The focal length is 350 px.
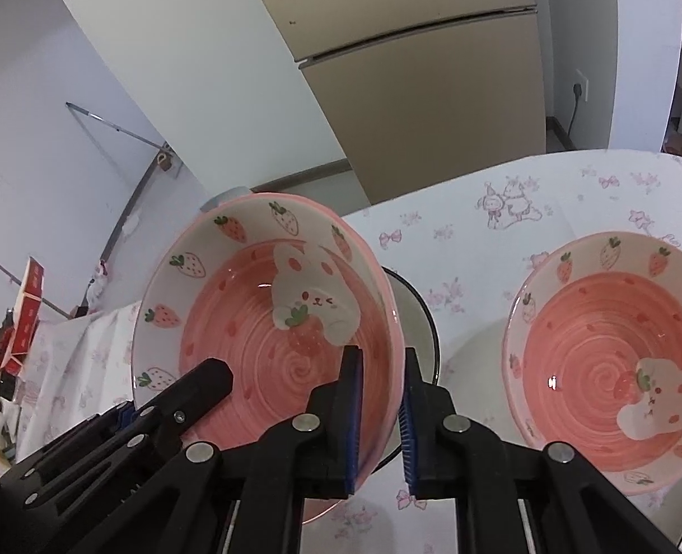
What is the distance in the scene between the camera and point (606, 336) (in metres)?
0.148

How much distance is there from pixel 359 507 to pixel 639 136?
118.3 centimetres

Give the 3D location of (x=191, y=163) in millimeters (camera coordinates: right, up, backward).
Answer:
(-770, 567, -1566)

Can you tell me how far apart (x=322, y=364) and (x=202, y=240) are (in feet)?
0.257

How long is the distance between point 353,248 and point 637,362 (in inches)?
6.66

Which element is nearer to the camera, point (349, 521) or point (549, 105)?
point (349, 521)

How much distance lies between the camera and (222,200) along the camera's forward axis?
1377 millimetres

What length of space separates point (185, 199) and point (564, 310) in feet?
7.651

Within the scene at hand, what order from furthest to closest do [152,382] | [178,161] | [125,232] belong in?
1. [178,161]
2. [125,232]
3. [152,382]

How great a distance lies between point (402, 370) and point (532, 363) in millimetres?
101

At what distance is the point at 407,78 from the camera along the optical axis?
2.098 ft

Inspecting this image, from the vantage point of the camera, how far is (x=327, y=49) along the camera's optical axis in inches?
23.68

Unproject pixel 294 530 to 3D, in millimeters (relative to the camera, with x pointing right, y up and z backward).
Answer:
(-10, -46, -50)

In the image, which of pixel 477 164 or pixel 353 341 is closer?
pixel 353 341

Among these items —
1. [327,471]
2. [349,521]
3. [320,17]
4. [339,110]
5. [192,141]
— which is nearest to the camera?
[327,471]

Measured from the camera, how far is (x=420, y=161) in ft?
2.755

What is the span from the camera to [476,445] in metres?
0.066

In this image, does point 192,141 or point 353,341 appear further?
point 192,141

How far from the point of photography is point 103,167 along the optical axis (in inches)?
88.14

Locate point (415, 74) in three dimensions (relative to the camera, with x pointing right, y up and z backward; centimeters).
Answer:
(15.1, 43.3, -62.9)

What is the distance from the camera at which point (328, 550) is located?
15.8 centimetres

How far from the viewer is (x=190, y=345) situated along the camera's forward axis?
0.504 ft

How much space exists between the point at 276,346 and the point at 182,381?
0.165 feet
